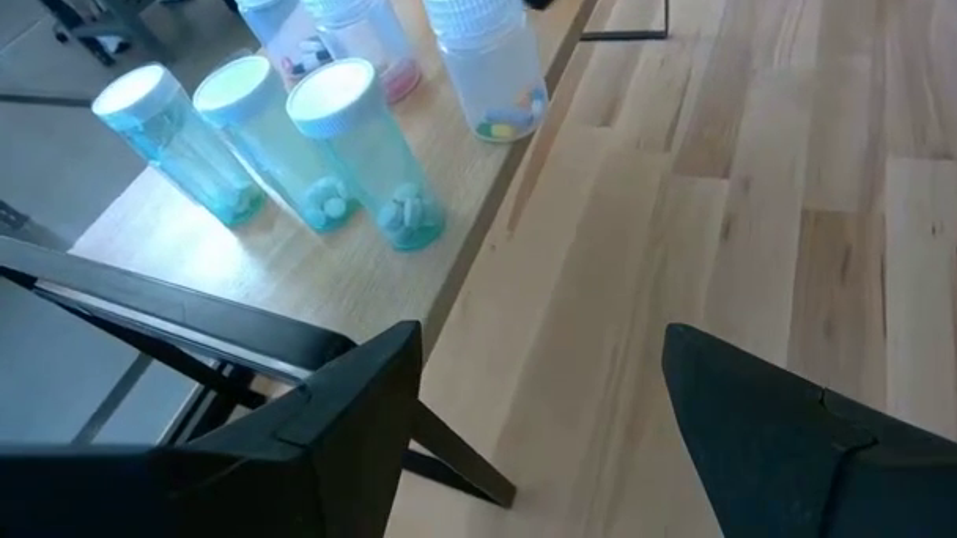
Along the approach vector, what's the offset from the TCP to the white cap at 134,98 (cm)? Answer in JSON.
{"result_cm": 8.0}
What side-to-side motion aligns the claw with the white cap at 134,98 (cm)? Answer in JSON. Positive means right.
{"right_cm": -13.5}
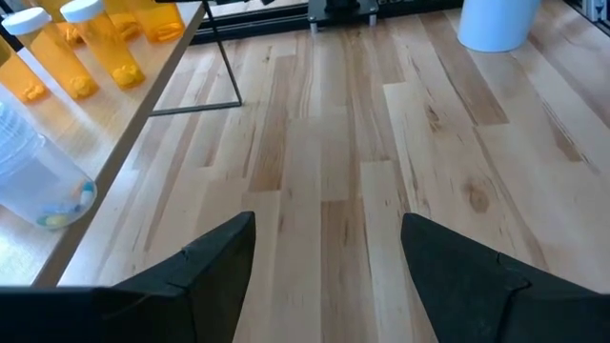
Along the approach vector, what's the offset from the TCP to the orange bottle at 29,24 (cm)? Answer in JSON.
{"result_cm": 12.8}
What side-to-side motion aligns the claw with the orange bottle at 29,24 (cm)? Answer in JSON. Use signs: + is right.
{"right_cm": -19.5}
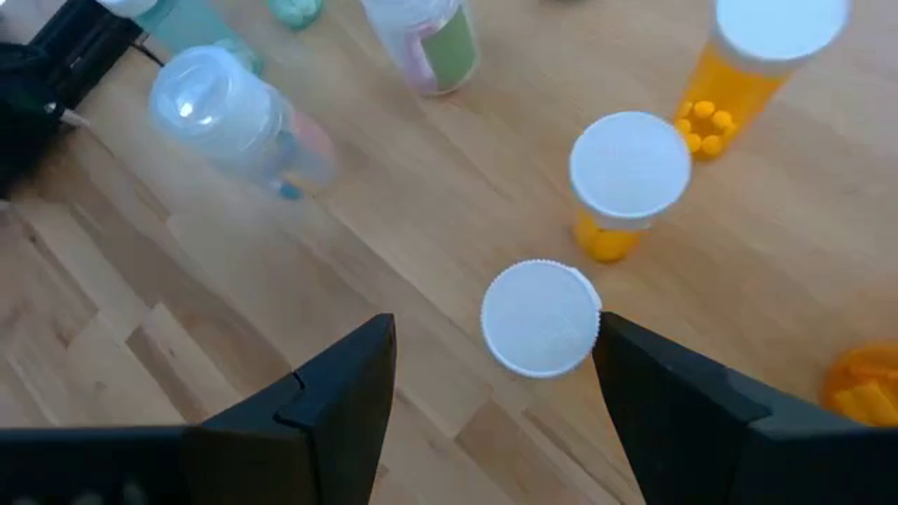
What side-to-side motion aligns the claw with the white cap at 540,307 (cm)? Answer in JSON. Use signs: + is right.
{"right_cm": 0.8}
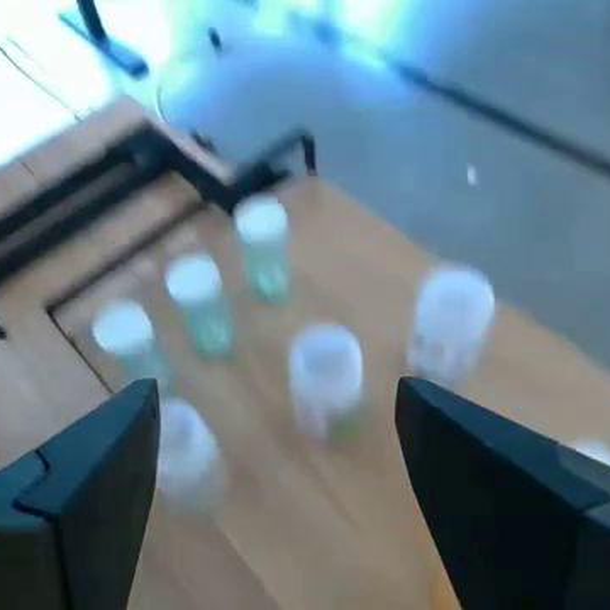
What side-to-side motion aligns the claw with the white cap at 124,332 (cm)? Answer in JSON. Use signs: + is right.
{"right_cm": -6.2}
